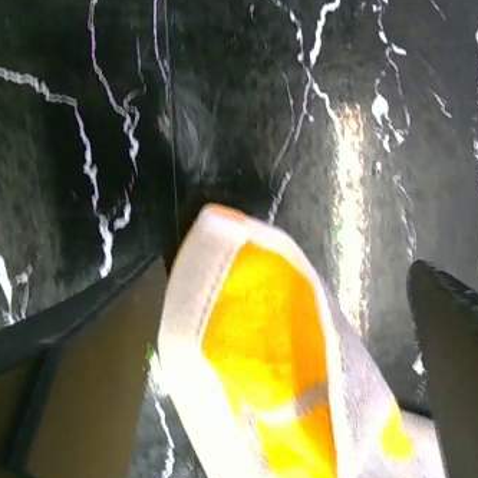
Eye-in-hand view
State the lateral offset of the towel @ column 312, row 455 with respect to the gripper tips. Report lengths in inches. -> Right 0.3 inches
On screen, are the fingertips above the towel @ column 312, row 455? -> Yes
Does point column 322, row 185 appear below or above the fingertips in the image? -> Above
